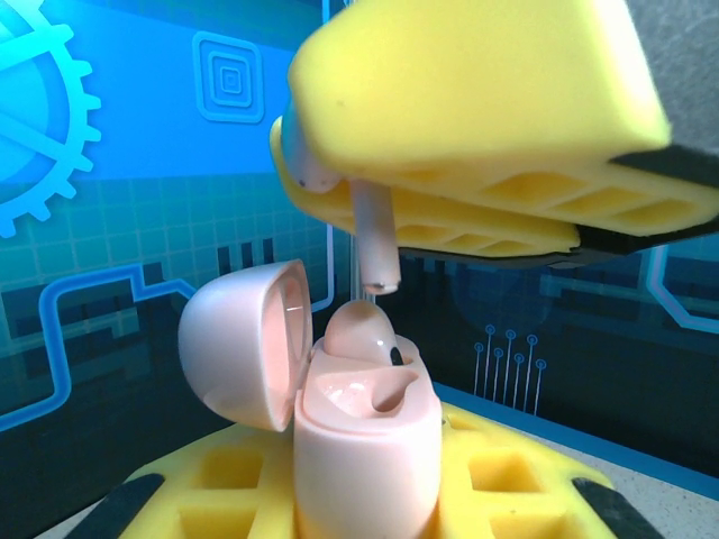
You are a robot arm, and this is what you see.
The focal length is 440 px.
So how far is the pink charging case at pixel <365, 444> from the pale pink earbud at pixel <376, 241>?
Answer: The distance is about 3cm.
I'd like the distance from the camera to the pale pink earbud at pixel <376, 241>.
Answer: Approximately 6cm.
Give me the depth of the pink charging case at pixel <365, 444>.
Answer: Approximately 6cm.
So how far away from us is the spot at <440, 392> in this picture?
Answer: About 83cm.
I want the one farther from the camera, the spot at <378, 167> or the spot at <502, 405>.
Answer: The farther one is the spot at <502, 405>.
Is distance camera to the spot at <530, 220> smaller than 5cm? (yes/no)
Answer: No
